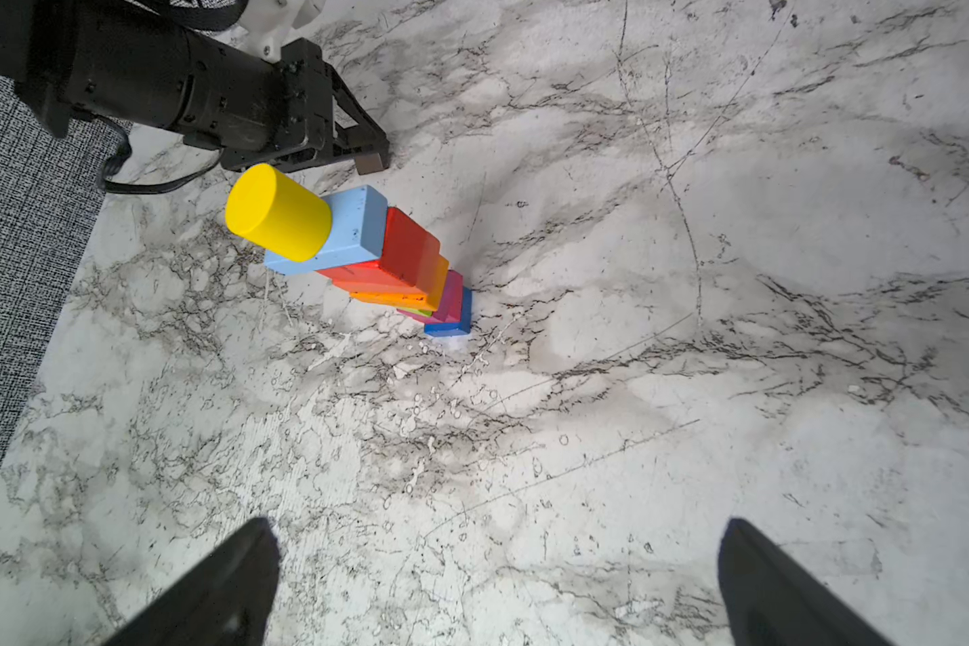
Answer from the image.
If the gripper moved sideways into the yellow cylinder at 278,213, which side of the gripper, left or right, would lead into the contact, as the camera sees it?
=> left
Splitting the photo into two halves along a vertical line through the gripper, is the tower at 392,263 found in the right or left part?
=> left
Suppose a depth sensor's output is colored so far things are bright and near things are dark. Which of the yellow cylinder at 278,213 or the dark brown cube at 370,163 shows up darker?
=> the yellow cylinder
